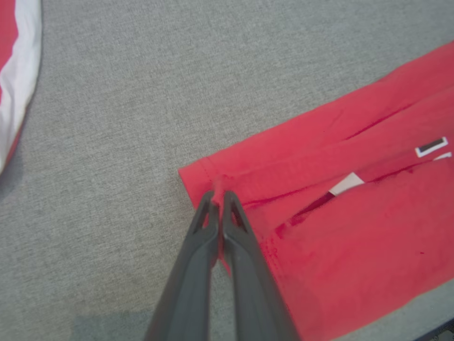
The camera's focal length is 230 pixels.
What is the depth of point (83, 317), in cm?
12.3
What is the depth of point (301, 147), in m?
0.144
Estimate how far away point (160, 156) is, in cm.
13.9
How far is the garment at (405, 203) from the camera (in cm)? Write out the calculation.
Real size: about 13.7 cm
Endpoints: (353, 92), (443, 282)
Apparent size = sqrt((443 - 353)^2 + (282 - 92)^2) = 210 px
Distance = focal length * real size / apparent size = 230 * 13.7 / 210 = 15.0 cm
